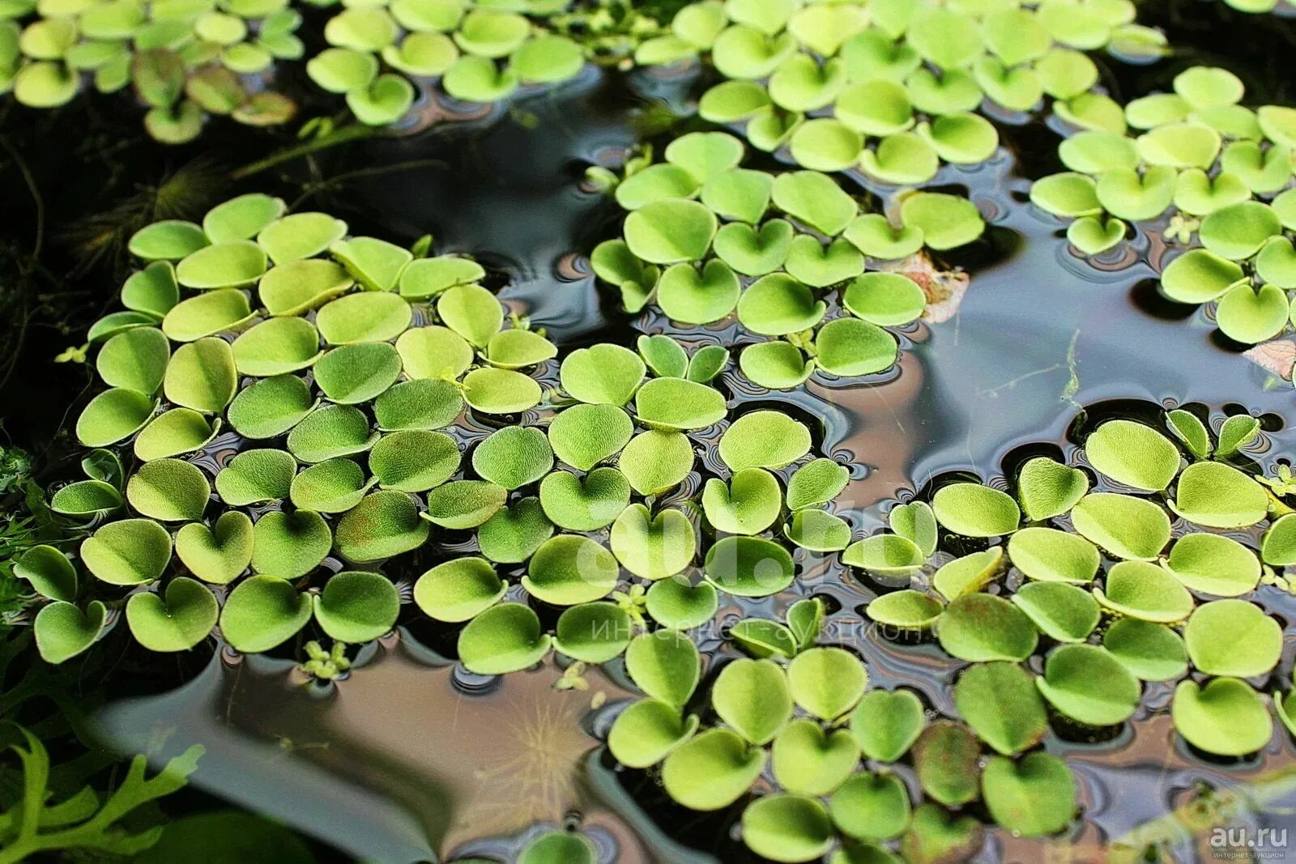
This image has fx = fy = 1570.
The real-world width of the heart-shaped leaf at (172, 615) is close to 1.2 cm.
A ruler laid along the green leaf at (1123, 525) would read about 1.4 cm.
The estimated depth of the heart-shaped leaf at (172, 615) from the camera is 21.4 cm.
